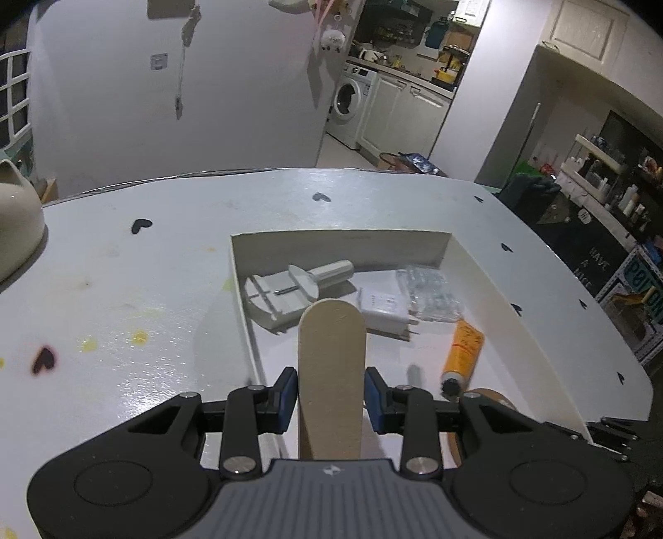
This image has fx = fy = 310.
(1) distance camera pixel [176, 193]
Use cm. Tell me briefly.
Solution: Around 37.1 centimeters.
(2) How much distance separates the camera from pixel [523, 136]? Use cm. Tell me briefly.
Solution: Somewhere near 148.3 centimeters.
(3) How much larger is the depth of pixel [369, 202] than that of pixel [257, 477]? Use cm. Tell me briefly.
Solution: Roughly 41.6 centimeters farther from the camera.
